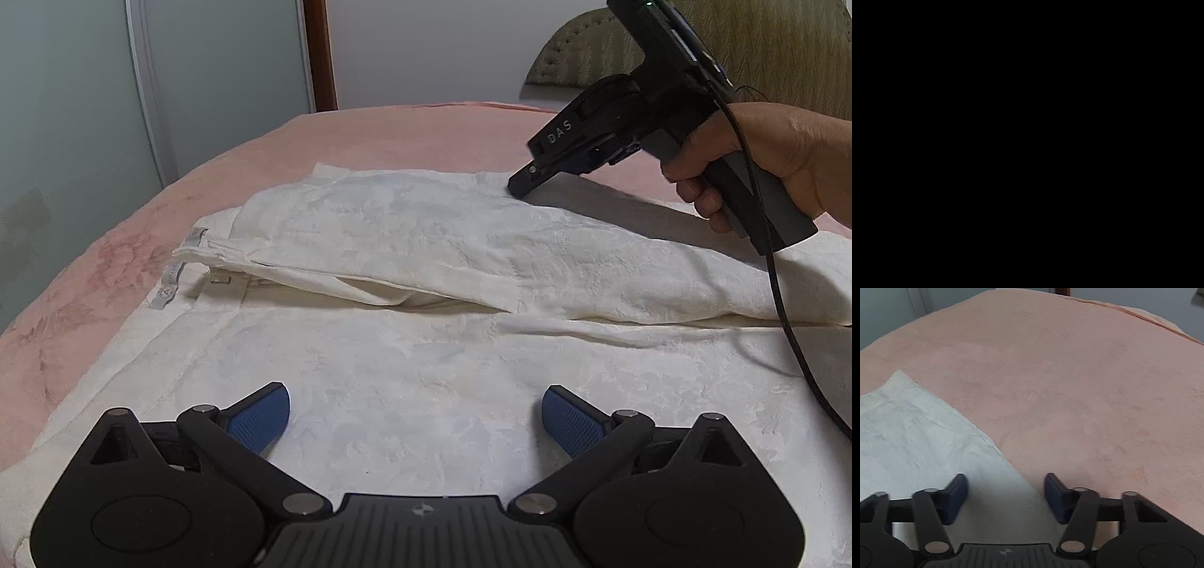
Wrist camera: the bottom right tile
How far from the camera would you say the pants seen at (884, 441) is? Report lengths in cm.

Close to 18.3 cm.

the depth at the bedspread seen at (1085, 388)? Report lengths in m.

Close to 0.228 m.

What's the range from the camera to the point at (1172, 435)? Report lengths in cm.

18.2 cm or so.

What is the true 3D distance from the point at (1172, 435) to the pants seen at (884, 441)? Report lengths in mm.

They're about 266 mm apart.

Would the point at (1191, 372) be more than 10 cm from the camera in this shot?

Yes.

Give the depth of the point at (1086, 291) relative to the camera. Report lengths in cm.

Approximately 113.5 cm.

